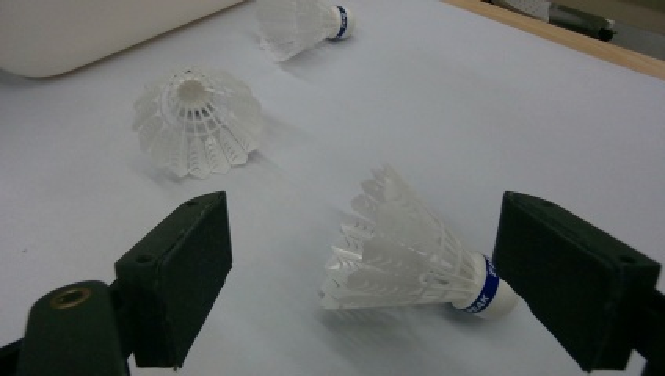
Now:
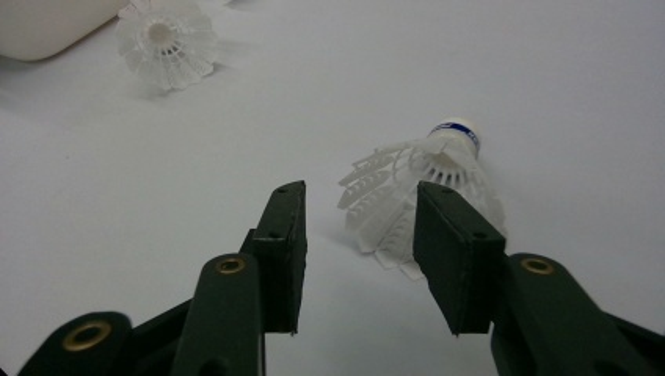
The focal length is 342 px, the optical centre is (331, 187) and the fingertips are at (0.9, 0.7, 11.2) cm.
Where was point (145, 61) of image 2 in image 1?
[164, 130]
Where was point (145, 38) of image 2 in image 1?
[172, 97]
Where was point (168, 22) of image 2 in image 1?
[205, 82]
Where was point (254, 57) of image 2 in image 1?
[301, 150]
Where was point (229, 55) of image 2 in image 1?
[270, 137]
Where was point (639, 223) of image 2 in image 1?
out of view
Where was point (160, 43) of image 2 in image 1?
[189, 102]
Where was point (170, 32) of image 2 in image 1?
[204, 92]
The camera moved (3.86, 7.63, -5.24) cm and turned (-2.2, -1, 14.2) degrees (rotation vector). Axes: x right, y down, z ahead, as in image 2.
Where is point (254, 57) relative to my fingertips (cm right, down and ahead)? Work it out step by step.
Match in image 1: (301, 150)
Lens distortion: small
Corrected for the turn = (301, 150) rotated by (2.2, 1, -14.2) degrees = (297, 145)
Disparity in y = 145 − 57 = 88 px
Pixels from centre = 145 − 187 = -42 px
Depth = (focal length × move down − pixels from centre × move ahead) ÷ disparity = (342 × 7.63 − (-42) × (-5.24)) ÷ 88 = (2609.46 − 220.08) ÷ 88 = 2389.38 ÷ 88 = 27.2 cm
Right of the camera = (x − centre x) × depth ÷ focal length = (254 − 331) × 27.2 ÷ 342 = -6.1 cm
Down from the camera = (y − centre y) × depth ÷ focal length = (57 − 187) × 27.2 ÷ 342 = -10.3 cm
Offset = (right, down, depth) − fingertips = (-6.1, -10.3, 27.2) − (0.9, 0.7, 11.2) = (-7.0, -11.0, 16.0) cm
Between the fingers? no
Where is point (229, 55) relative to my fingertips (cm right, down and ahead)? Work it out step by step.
Match in image 1: (270, 137)
Lens distortion: small
Corrected for the turn = (270, 137) rotated by (2.2, 1, -14.2) degrees = (264, 140)
Disparity in y = 140 − 55 = 85 px
Pixels from centre = 140 − 187 = -47 px
Depth = (focal length × move down − pixels from centre × move ahead) ÷ disparity = (342 × 7.63 − (-47) × (-5.24)) ÷ 85 = (2609.46 − 246.28) ÷ 85 = 2363.18 ÷ 85 = 27.8 cm
Right of the camera = (x − centre x) × depth ÷ focal length = (229 − 331) × 27.8 ÷ 342 = -8.3 cm
Down from the camera = (y − centre y) × depth ÷ focal length = (55 − 187) × 27.8 ÷ 342 = -10.7 cm
Offset = (right, down, depth) − fingertips = (-8.3, -10.7, 27.8) − (0.9, 0.7, 11.2) = (-9.2, -11.4, 16.6) cm
Between the fingers? no
